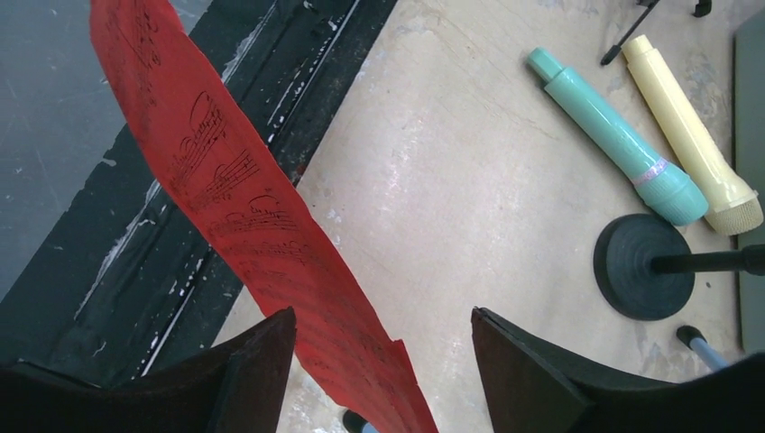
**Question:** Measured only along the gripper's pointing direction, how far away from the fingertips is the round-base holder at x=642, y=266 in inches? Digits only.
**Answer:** 6.6

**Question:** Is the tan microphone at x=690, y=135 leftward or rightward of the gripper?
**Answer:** right

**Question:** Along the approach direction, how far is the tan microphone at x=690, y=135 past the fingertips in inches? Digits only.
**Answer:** 10.8

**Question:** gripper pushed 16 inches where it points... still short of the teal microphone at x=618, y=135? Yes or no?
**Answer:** no

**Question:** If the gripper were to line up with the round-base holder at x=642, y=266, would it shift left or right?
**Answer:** right

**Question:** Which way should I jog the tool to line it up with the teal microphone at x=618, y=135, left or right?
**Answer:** right

